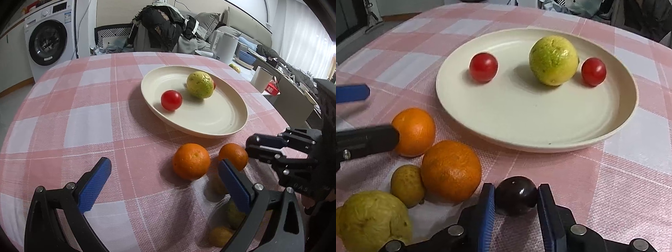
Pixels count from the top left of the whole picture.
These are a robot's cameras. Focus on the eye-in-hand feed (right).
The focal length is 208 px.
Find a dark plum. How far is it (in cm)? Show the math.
Position in the image: (517, 195)
Opposite edges: (516, 176), (516, 216)
Apparent size = 216 - 176 = 40 px
Real size ~ 2.4 cm
Distance = focal length * real size / apparent size = 208 * 2.4 / 40 = 12.5 cm
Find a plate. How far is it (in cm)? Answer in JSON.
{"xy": [624, 116], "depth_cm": 16.0}
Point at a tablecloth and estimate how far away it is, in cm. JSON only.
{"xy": [658, 194], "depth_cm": 13.4}
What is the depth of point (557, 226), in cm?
8.1
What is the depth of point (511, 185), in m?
0.118
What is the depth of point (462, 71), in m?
0.218
